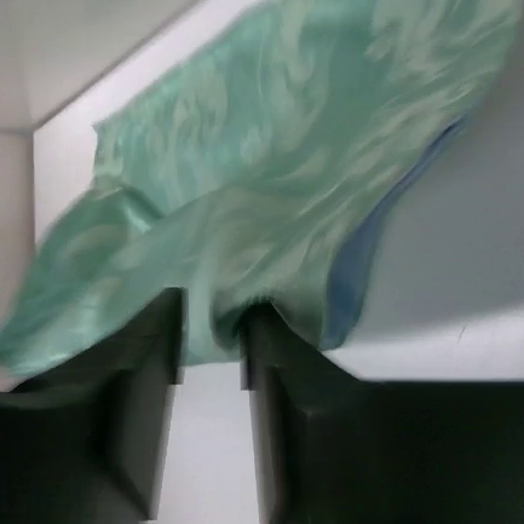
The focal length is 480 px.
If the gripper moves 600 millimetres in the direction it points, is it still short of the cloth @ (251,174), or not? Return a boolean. False
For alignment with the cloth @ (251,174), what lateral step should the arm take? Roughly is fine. 22 millimetres to the right.
